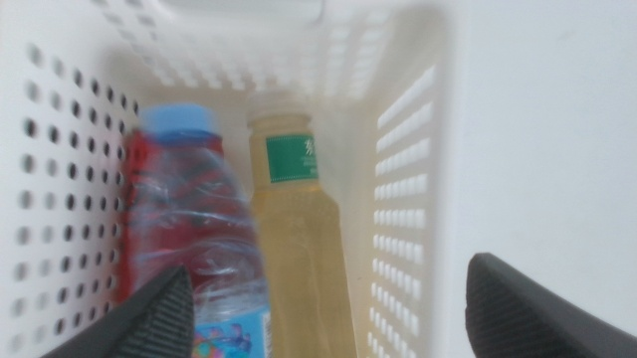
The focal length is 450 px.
Estimate the left/right move needed to align the gripper with the bottle @ (295, 210). Left 0.7 inches
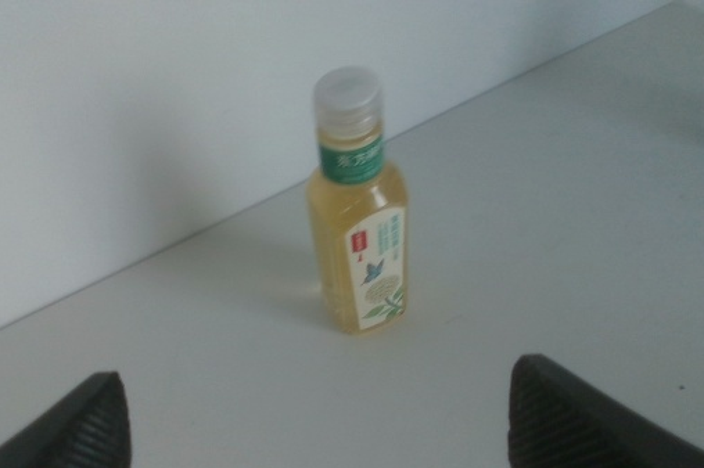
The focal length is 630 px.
Estimate the left/right move needed to align the gripper with the colourful label @ (374, 240). Right 1.6 inches
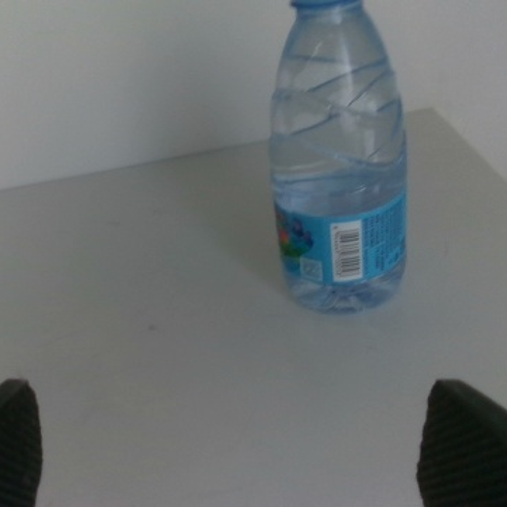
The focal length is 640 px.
Estimate the left/right move needed to align the gripper with the bottle. Right 2.1 inches
